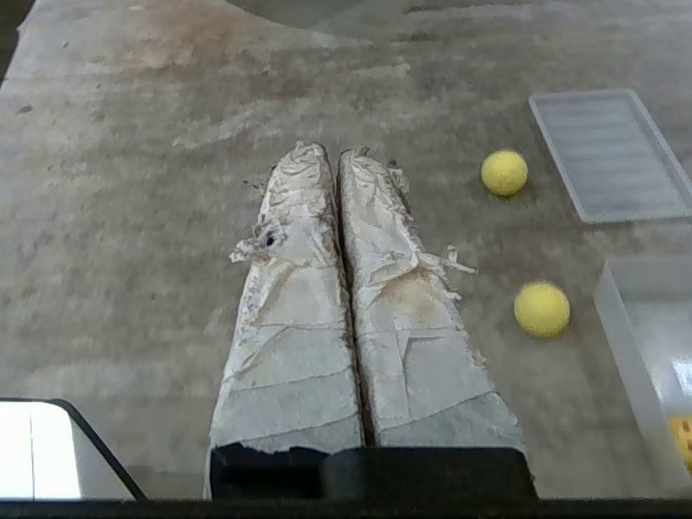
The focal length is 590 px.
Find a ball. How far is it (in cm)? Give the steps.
Location: (541, 302)
Edge pixels: (542, 282), (542, 337)
Apparent size = 337 − 282 = 55 px
Actual size ≈ 6.9 cm
Depth = focal length × actual size ÷ apparent size = 590 × 6.9 ÷ 55 = 74.0 cm
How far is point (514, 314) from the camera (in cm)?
76.3
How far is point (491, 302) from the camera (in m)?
0.775
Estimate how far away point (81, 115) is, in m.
1.047
